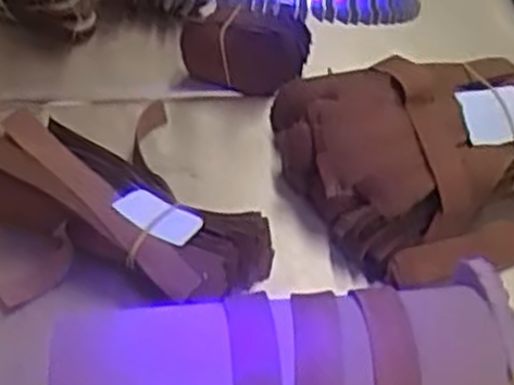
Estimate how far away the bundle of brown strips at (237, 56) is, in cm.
62.7
